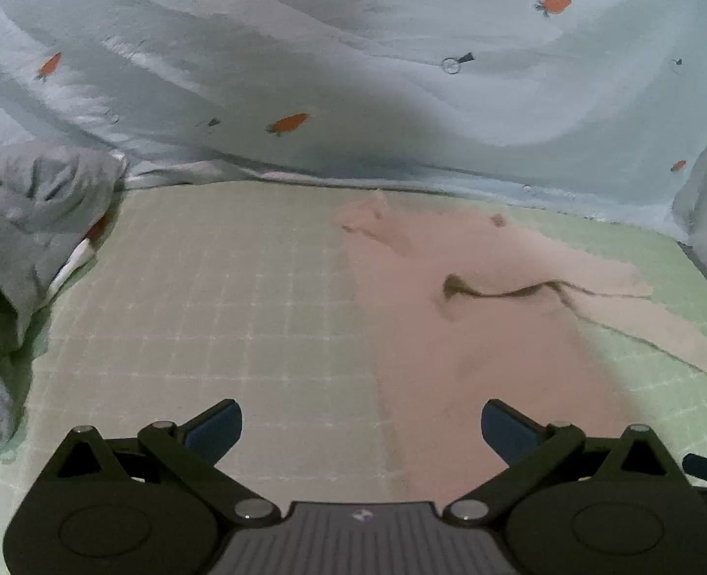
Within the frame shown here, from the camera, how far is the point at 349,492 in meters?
0.240

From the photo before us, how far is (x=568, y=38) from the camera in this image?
0.397 meters

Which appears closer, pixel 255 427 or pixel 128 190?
pixel 255 427

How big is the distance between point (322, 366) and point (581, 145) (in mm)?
578

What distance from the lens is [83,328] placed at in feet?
1.095

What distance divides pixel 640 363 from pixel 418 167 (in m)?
0.439

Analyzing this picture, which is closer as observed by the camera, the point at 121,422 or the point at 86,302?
the point at 121,422

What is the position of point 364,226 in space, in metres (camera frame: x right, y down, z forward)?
(0.014, -0.082, 0.492)

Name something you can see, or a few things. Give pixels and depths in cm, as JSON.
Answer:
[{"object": "pale pink long-sleeved garment", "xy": [459, 313], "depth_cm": 37.6}, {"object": "light green checked sheet", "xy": [214, 303], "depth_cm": 37.5}]

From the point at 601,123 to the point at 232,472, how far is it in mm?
729

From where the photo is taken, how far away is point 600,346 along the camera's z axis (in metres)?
0.361

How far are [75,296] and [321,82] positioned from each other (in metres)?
0.434

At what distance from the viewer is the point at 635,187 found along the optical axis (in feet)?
1.902

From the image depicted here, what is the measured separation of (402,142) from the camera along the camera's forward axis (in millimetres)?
529

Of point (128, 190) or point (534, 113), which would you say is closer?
point (534, 113)

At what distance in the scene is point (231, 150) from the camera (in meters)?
0.536

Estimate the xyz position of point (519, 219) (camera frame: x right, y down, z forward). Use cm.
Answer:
(27.1, -11.5, 55.3)

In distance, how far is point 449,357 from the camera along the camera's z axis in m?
0.330
